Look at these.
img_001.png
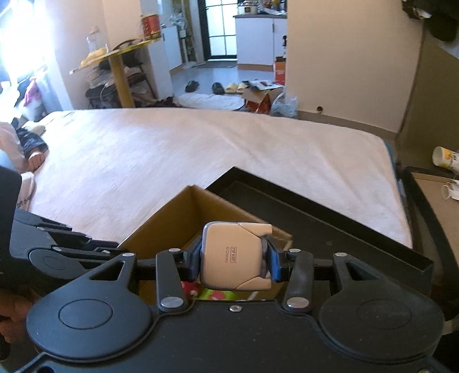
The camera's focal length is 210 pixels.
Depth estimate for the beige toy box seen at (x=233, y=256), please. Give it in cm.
11.3 cm
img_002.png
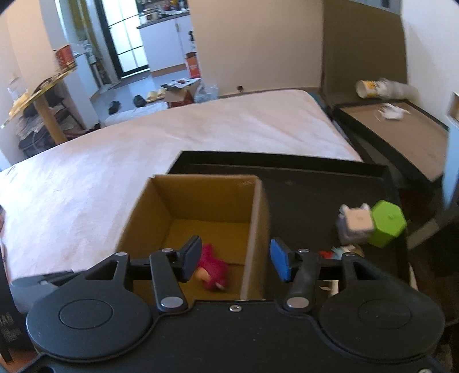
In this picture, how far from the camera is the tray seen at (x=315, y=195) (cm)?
34.5 cm
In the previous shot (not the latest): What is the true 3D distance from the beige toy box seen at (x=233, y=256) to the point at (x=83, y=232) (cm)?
37.9 cm
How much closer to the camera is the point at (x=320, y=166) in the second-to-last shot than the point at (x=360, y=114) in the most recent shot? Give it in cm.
10.3 cm
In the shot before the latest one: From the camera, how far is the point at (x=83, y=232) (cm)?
33.8 cm
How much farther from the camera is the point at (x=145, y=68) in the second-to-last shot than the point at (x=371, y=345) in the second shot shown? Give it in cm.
146.3 cm
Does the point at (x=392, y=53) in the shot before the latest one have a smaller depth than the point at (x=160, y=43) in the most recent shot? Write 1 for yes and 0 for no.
1
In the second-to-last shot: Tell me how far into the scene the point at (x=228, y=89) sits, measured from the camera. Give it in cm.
188.2 cm
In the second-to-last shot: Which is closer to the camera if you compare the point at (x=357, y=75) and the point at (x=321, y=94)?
the point at (x=357, y=75)
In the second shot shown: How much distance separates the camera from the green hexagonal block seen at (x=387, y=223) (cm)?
24.0 cm
